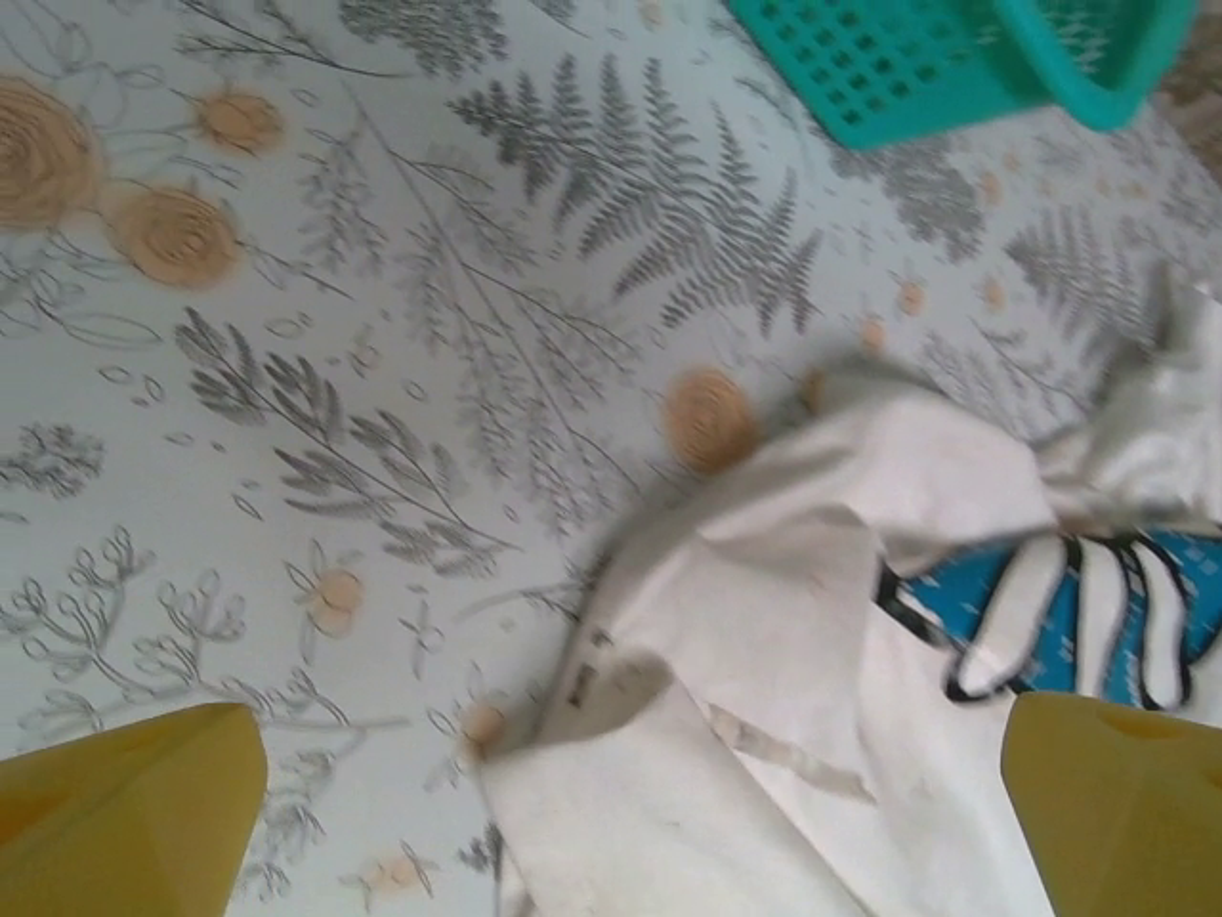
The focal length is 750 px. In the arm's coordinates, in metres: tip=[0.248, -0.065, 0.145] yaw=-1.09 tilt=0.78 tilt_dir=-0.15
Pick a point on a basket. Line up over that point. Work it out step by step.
Basket: pixel (888, 71)
Spot straight below the gripper: (386, 648)
Error right in the picture ≈ 0.165 m
Error up in the picture ≈ 0.203 m
Picture right, in the arm's axes = (cos(yaw), sin(yaw)) = (cos(-1.09), sin(-1.09)) = (0.462, -0.887)
Picture up, in the arm's axes = (-sin(yaw), cos(yaw)) = (0.887, 0.462)
Move = error right × picture right + error up × picture up = 0.165 × (0.462, -0.887) + 0.203 × (0.887, 0.462) = (0.256, -0.053) m
Target = tip + move = (0.248, -0.065) + (0.256, -0.053) = (0.504, -0.118) m
Distance to move = √(0.256² + (-0.053)²) = 0.261 m
Lined up already (within 0.02 m)? 0.261 ≥ 0.02, so no
